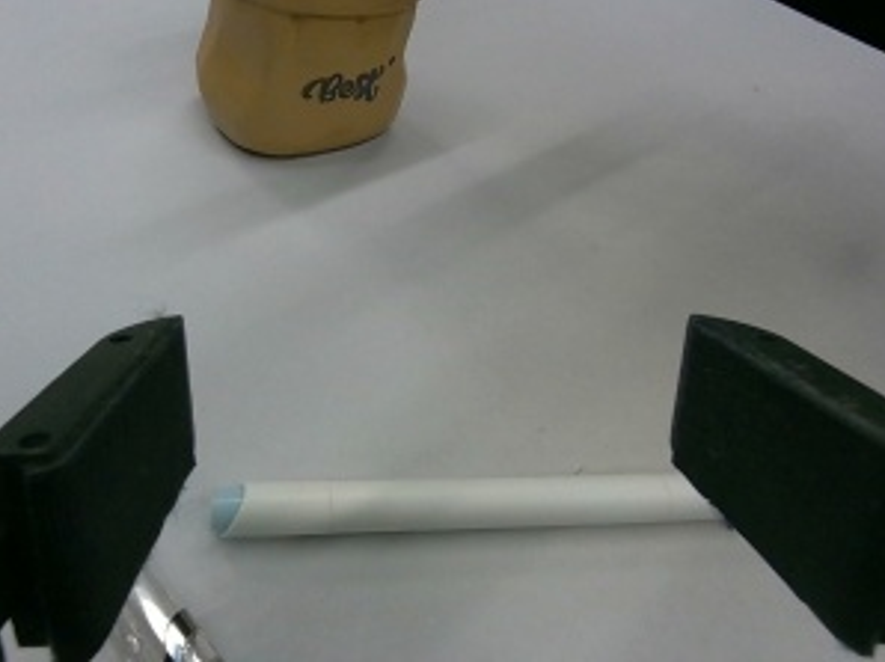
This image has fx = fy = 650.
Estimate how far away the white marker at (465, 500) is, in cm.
16.6
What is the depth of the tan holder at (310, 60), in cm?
24.7
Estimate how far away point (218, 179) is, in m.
0.244
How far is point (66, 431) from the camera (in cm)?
6.7
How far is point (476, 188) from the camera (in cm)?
26.7
